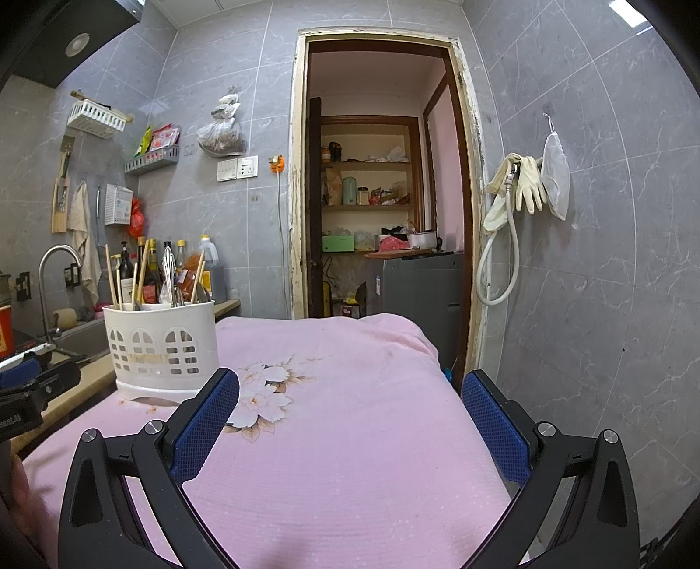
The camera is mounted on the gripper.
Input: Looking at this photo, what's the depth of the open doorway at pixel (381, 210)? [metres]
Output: 2.206 metres, roughly.
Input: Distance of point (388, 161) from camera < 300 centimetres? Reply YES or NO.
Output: YES
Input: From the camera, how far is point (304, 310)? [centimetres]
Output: Estimated at 100.0 centimetres.
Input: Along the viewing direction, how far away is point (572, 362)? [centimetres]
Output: Somewhere near 55.2 centimetres.
